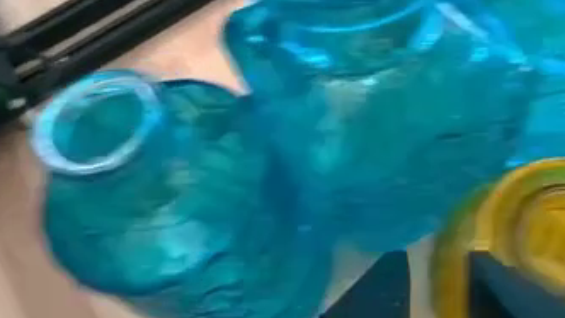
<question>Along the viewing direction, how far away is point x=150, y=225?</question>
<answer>About 137 mm</answer>
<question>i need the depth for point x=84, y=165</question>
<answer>About 129 mm</answer>
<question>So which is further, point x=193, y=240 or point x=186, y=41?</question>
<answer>Point x=186, y=41</answer>
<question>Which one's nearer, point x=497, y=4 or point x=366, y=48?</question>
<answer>Point x=366, y=48</answer>
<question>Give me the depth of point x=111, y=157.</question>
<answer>About 130 mm</answer>
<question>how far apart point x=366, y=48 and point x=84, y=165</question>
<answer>About 66 mm</answer>
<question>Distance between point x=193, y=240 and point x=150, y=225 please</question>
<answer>About 10 mm</answer>
